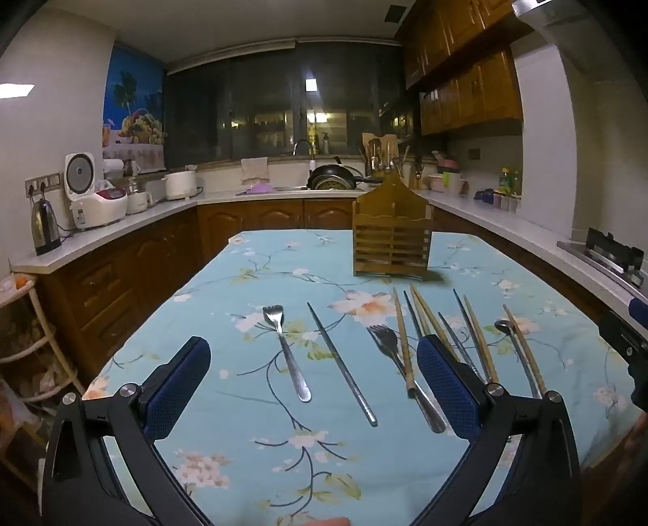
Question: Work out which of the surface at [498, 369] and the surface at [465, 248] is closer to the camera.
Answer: The surface at [498, 369] is nearer.

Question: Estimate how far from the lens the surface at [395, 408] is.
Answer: 19.2 centimeters, roughly.

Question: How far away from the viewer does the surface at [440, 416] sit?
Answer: The surface at [440, 416] sits about 17.3 centimeters away.

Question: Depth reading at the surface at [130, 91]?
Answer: Approximately 124.0 centimeters.

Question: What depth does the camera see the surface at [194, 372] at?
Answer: The depth is 8.8 centimeters.

